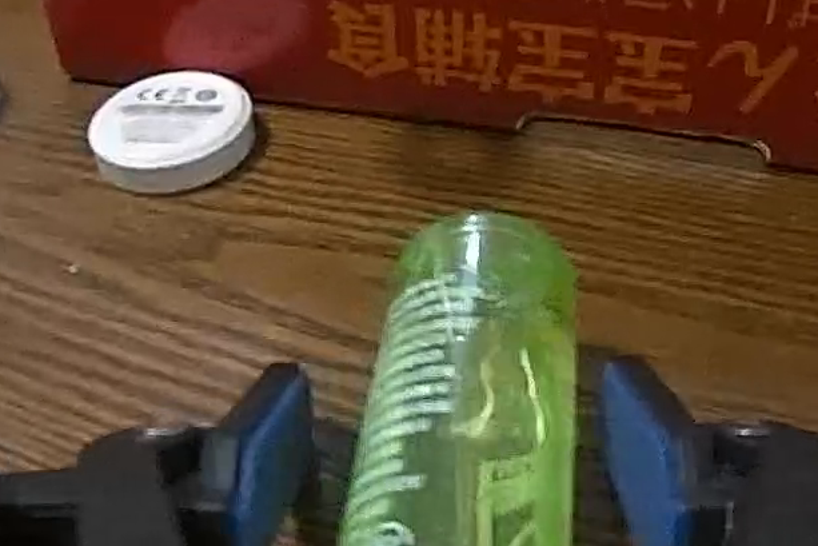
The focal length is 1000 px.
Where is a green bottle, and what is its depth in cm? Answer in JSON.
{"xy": [458, 510], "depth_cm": 11.2}
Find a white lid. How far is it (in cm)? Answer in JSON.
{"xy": [170, 131], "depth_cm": 23.1}
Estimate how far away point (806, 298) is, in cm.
19.5
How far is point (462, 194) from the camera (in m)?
0.226
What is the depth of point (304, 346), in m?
0.189
